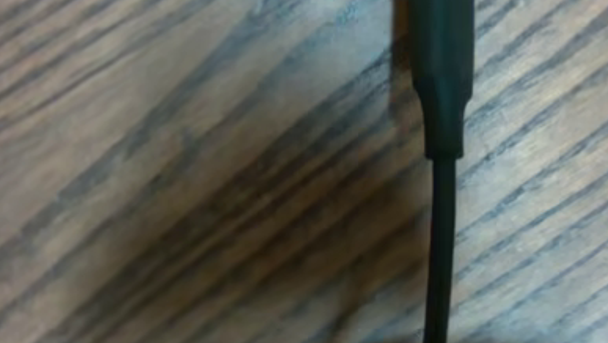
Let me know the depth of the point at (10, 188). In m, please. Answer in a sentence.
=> Seen from the camera, the point at (10, 188) lies at a depth of 0.118m.
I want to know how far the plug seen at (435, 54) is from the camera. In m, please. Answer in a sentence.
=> The camera is separated from the plug seen at (435, 54) by 0.091m.
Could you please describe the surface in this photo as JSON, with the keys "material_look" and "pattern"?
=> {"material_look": "wood", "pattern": "diagonal grain lines"}
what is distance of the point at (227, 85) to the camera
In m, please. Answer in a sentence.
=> Seen from the camera, the point at (227, 85) lies at a depth of 0.112m.
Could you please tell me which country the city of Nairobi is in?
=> Nairobi is in Kenya.
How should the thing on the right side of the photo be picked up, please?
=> Gently, by its thicker end.
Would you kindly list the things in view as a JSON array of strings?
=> ["dark cable with a connector or plug end", "wood-grain surface"]
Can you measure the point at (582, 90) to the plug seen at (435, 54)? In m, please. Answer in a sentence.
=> A string stretched from the point at (582, 90) to the plug seen at (435, 54) would measure 0.039m.
